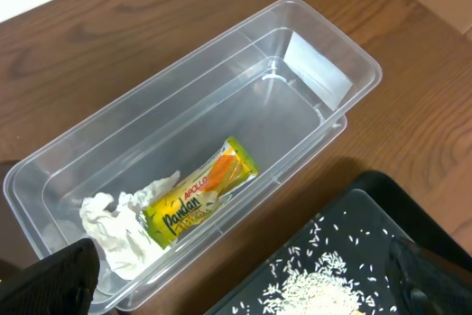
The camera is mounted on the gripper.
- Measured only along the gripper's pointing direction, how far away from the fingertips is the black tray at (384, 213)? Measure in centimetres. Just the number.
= 19.5
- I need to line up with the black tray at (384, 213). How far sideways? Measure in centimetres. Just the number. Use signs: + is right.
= 16.2
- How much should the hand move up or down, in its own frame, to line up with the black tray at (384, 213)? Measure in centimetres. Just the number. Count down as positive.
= 11.7
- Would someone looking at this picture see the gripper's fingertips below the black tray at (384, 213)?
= yes
